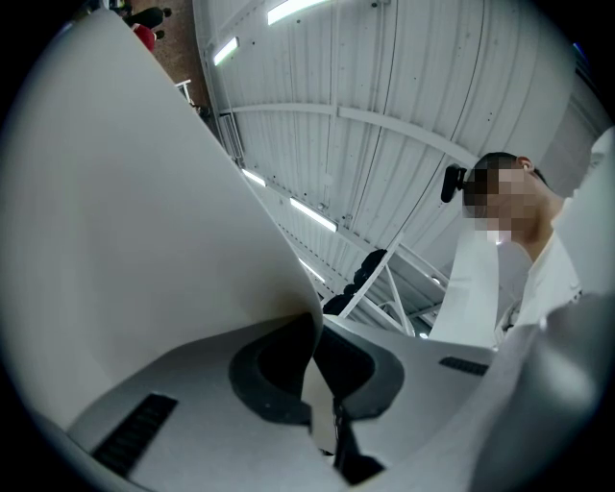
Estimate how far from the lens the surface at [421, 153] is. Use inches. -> It's about 47.2 inches away.
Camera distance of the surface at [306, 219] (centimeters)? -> I'd say 376.6 centimeters.
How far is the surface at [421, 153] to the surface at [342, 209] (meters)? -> Somewhere around 1.652 meters.
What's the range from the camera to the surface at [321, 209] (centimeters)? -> Maybe 310.3 centimeters.
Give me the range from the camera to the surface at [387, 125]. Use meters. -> The depth is 1.234 meters.
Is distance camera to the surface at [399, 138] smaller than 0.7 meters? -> No
